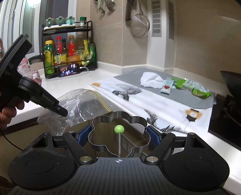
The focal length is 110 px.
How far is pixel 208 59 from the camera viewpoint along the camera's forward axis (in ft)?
1.64

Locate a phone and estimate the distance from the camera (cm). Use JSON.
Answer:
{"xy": [68, 70], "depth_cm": 70.9}

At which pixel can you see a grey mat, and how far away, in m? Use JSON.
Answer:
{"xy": [188, 96], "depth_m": 0.410}

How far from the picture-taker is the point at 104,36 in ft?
2.28

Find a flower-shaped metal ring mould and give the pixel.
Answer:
[119, 133]

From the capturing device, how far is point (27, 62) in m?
0.60

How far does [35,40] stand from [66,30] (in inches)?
13.08

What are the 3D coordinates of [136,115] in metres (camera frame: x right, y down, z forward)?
(0.047, 0.039, 0.296)

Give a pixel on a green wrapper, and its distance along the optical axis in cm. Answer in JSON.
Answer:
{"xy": [194, 88], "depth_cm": 41.4}

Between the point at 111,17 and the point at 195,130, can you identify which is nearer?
the point at 195,130

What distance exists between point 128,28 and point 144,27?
0.344 feet

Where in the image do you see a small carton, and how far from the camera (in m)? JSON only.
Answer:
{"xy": [166, 87], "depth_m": 0.432}

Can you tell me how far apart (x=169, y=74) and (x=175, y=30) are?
0.33 metres

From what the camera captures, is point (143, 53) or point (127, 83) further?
point (143, 53)

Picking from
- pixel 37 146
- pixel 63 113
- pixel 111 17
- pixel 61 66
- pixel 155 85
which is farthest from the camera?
pixel 61 66

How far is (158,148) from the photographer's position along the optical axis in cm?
6.9

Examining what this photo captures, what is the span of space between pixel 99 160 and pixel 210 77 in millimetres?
779

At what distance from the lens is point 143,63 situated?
0.74 meters

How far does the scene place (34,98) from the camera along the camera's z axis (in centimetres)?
13.1

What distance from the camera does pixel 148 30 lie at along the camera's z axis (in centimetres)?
58.6

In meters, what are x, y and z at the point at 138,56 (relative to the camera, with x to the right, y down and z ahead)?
(0.128, -0.293, 0.694)

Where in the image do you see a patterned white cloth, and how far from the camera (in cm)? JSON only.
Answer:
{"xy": [150, 104], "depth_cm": 32.8}

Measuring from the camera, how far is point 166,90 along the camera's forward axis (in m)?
0.42
